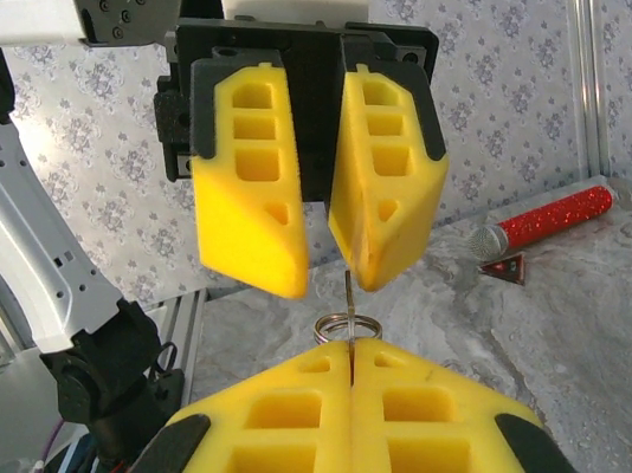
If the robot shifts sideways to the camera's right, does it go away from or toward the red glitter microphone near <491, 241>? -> toward
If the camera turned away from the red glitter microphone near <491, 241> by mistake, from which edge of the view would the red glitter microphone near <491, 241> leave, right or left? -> right
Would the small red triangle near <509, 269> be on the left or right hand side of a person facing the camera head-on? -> left
